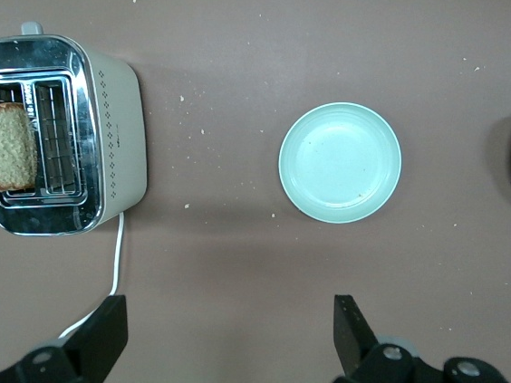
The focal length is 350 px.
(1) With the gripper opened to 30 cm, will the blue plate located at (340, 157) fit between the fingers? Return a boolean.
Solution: true
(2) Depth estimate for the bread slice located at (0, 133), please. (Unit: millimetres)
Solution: 408 mm
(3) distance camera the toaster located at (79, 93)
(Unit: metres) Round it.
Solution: 0.42 m
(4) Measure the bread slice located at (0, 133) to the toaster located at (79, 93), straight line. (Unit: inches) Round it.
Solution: 4 in
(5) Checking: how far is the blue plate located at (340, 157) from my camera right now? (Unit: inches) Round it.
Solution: 23 in
